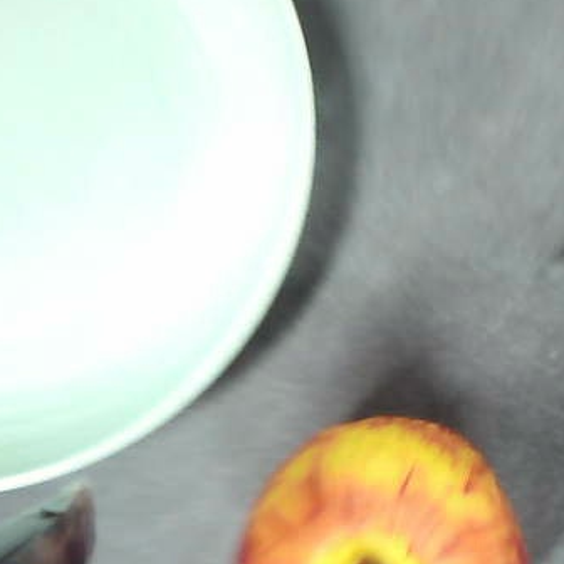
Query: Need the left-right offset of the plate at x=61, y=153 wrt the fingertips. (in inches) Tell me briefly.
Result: It comes to 3.4 inches left.
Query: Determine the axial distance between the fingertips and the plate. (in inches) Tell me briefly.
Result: 4.6 inches from the fingertips.
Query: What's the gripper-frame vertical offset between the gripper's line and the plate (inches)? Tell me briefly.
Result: Approximately 1.9 inches up.
